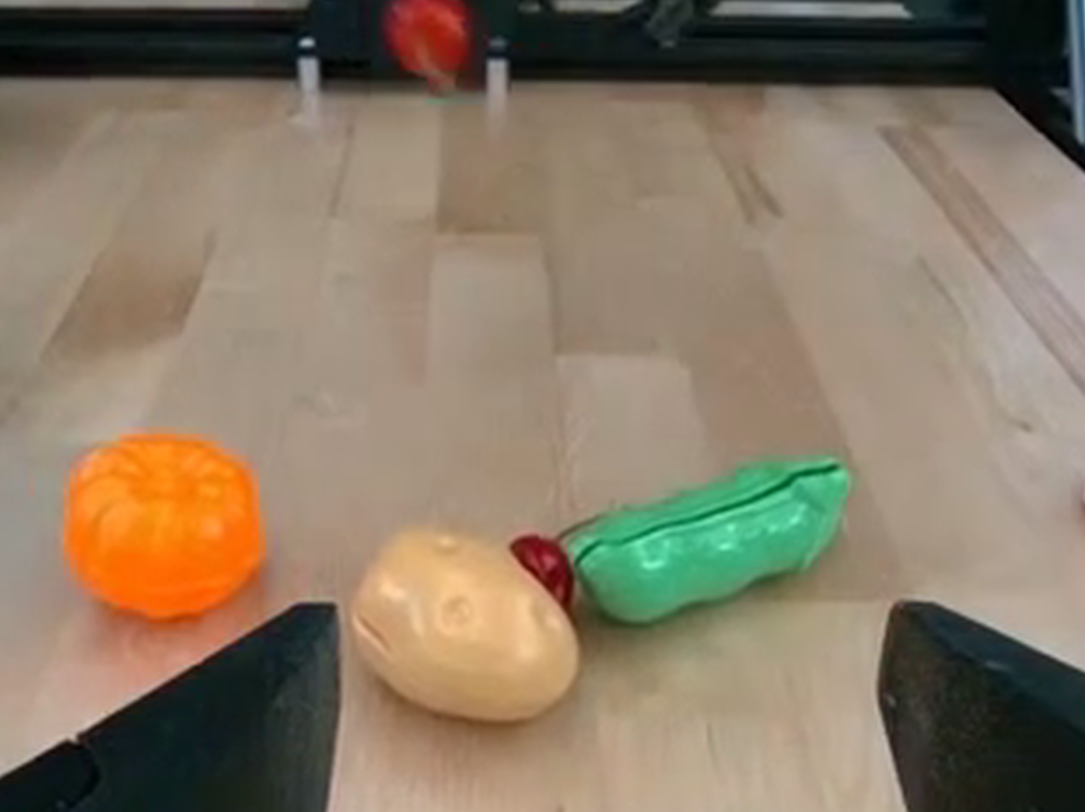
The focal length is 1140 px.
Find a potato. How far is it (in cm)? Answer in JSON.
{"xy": [463, 635], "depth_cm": 26.2}
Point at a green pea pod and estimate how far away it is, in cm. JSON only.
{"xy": [673, 554], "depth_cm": 29.1}
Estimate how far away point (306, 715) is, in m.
0.095
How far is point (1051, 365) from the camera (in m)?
0.419
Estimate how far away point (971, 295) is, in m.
0.461
